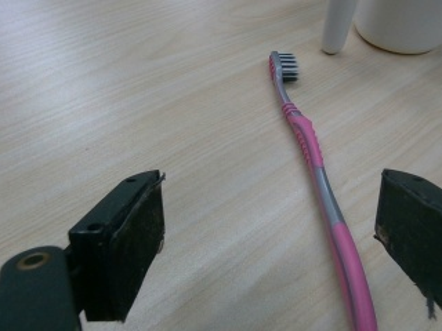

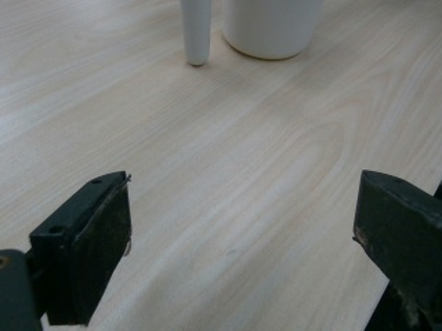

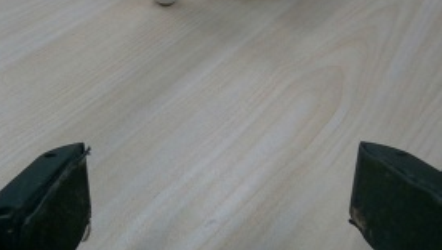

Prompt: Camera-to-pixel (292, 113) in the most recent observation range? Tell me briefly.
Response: The depth is 0.167 m.

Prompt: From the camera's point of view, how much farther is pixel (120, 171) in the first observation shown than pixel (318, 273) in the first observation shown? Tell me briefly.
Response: Close to 0.040 m.

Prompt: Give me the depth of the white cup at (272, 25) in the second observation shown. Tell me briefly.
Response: That's 0.200 m.

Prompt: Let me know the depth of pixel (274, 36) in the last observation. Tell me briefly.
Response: Roughly 0.200 m from the viewpoint.

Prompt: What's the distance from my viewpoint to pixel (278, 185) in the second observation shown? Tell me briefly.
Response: Depth: 0.157 m.

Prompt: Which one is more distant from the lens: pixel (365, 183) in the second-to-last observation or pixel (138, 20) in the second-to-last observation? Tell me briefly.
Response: Pixel (138, 20) in the second-to-last observation lies farther out.

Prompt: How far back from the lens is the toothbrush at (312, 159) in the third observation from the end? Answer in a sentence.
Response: The camera is 0.156 m from the toothbrush at (312, 159) in the third observation from the end.

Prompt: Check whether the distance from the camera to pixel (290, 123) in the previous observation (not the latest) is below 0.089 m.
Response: no

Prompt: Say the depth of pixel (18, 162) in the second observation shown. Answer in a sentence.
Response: The camera is 0.157 m from pixel (18, 162) in the second observation shown.

